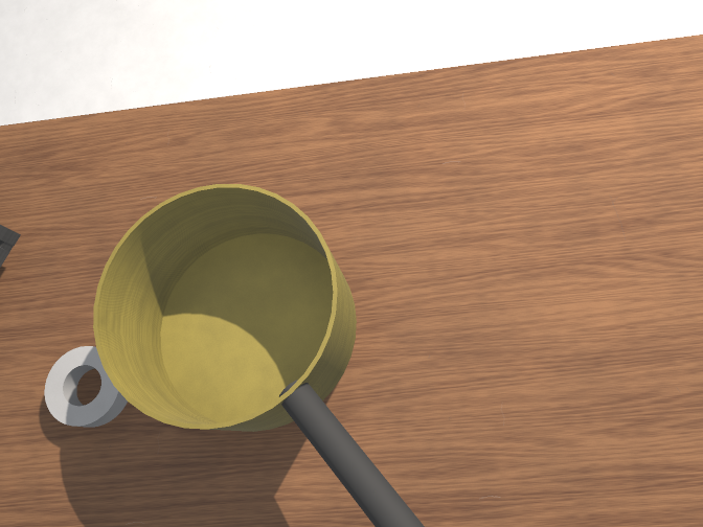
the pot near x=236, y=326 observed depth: 20.8 inches
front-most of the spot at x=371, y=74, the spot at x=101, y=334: the spot at x=101, y=334
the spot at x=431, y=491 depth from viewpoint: 18.5 inches
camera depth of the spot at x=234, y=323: 20.9 inches
